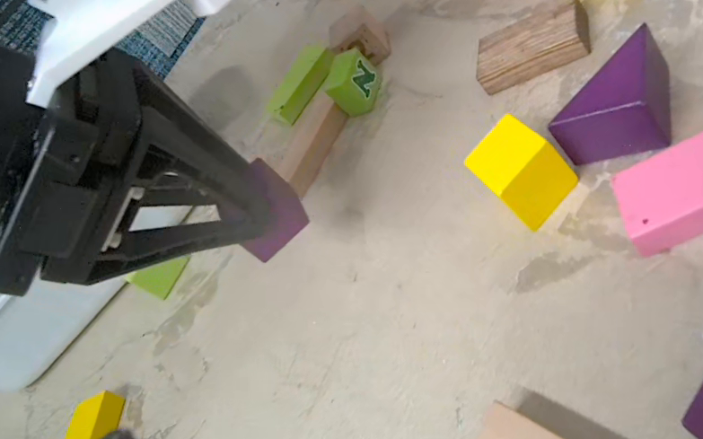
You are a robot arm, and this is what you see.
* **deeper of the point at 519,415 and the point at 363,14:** point at 363,14
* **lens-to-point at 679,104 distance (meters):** 0.234
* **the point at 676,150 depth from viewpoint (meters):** 0.210
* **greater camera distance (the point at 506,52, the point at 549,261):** point at 506,52
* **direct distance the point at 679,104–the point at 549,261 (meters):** 0.083
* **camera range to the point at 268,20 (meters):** 0.614
